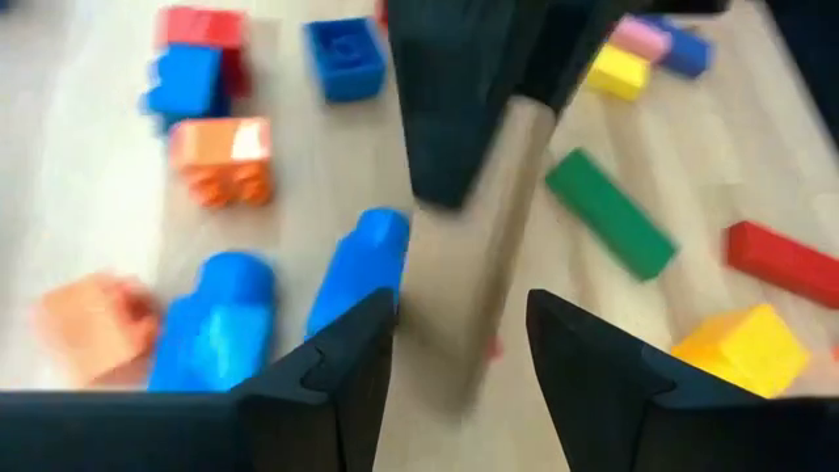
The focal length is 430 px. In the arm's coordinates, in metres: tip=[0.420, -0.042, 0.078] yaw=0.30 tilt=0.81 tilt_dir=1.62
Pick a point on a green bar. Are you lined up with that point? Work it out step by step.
Green bar: at (610, 213)
Where the gripper would land if lowered straight down: (462, 314)
Error right in the image ≈ 0.103 m
Error up in the image ≈ 0.074 m
Image right, in the arm's axes = (cos(yaw), sin(yaw)) = (cos(0.30), sin(0.30)) = (0.955, 0.296)
Image up, in the arm's axes = (-sin(yaw), cos(yaw)) = (-0.296, 0.955)
Move = error right * image right + error up * image up = 0.103 * (0.955, 0.296) + 0.074 * (-0.296, 0.955) = (0.076, 0.101) m
Goal = tip + move = (0.420, -0.042) + (0.076, 0.101) = (0.496, 0.059) m
Distance to move = sqrt(0.076^2 + 0.101^2) = 0.126 m
Lined up (within 0.02 m)? 0.126 >= 0.02, so no
